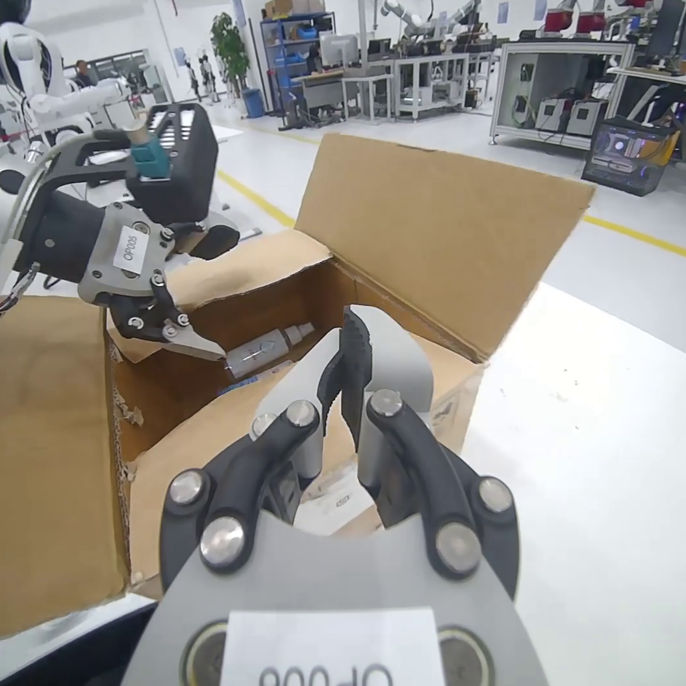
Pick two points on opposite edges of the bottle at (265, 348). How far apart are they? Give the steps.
Real span ≈ 12.9 cm
Opposite edges: (227, 368), (311, 325)
Span in the image = √((311 − 227)² + (368 − 325)²) = 94 px
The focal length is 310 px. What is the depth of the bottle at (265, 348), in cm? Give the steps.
Distance from the camera = focal length × real span ÷ span in the image = 310 × 12.9 ÷ 94 = 42.5 cm
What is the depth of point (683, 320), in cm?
119.5
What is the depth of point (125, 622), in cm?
45.4
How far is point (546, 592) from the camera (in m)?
0.236
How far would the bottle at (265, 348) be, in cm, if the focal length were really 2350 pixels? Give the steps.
Distance from the camera = focal length × real span ÷ span in the image = 2350 × 12.9 ÷ 94 = 322.5 cm
